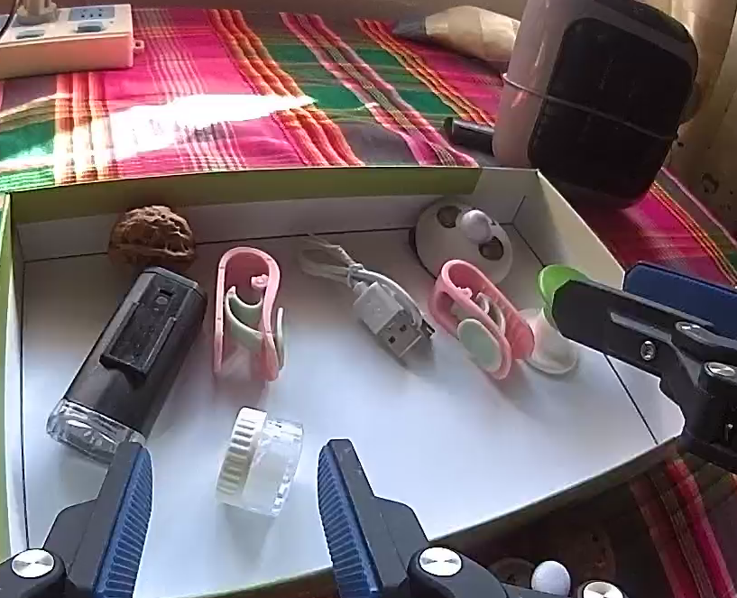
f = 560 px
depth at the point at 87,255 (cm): 19.5
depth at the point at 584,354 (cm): 23.8
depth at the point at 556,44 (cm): 26.5
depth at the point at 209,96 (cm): 31.2
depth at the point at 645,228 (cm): 34.9
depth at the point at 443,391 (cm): 20.0
